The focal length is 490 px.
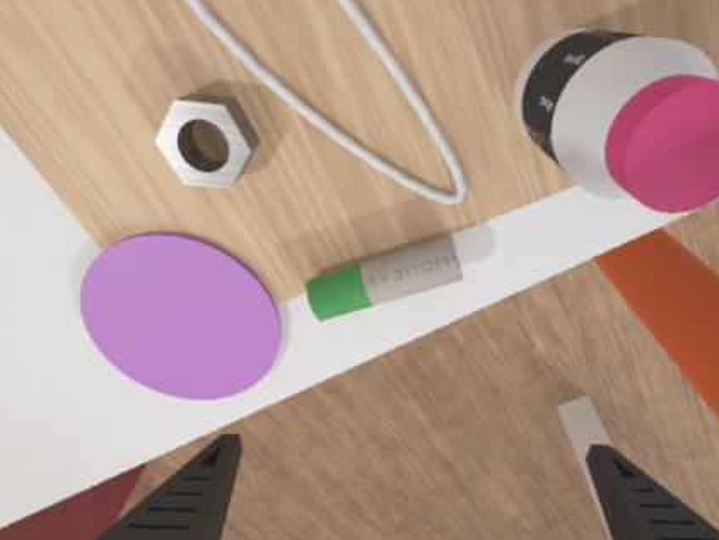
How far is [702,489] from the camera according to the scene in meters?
1.313

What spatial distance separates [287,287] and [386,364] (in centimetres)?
95.8

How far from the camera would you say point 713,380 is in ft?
1.327

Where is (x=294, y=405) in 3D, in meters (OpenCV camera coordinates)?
(-0.168, 0.353, 1.249)

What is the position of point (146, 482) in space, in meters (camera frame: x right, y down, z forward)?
(-0.627, 0.627, 1.420)

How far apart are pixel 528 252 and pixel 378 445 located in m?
1.174

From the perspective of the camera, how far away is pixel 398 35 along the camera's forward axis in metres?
0.192

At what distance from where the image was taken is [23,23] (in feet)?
0.653

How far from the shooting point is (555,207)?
0.220 m

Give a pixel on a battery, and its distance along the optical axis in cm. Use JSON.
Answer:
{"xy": [385, 279], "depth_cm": 21.7}

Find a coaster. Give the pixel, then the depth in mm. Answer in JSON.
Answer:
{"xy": [180, 315], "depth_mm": 251}

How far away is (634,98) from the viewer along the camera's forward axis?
12.0 centimetres

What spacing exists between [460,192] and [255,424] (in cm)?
120.7

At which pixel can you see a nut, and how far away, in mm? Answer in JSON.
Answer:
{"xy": [190, 154], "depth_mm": 208}

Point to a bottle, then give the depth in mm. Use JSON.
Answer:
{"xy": [637, 118], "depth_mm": 113}

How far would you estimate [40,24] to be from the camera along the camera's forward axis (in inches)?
7.83

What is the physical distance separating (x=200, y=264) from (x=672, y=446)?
144.0 centimetres

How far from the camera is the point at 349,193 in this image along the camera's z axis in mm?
221
